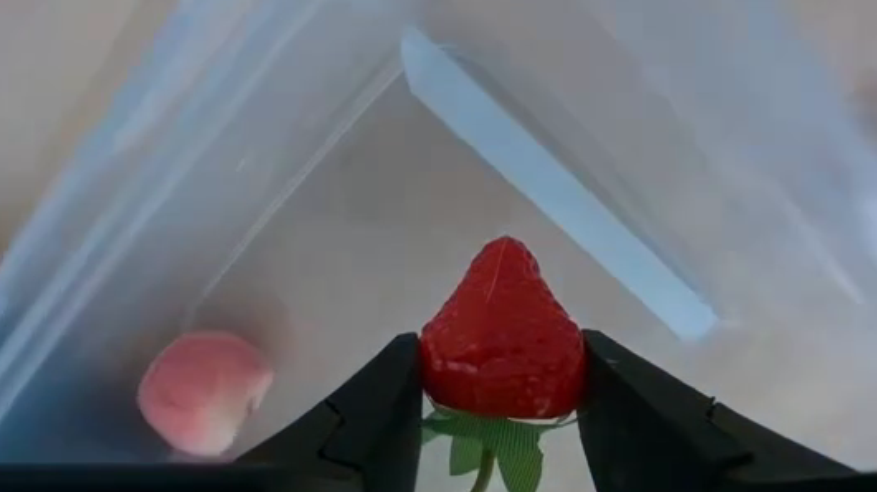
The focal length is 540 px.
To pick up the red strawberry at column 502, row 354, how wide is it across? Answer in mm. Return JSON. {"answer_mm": 28}
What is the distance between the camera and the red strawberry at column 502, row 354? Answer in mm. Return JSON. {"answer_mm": 91}
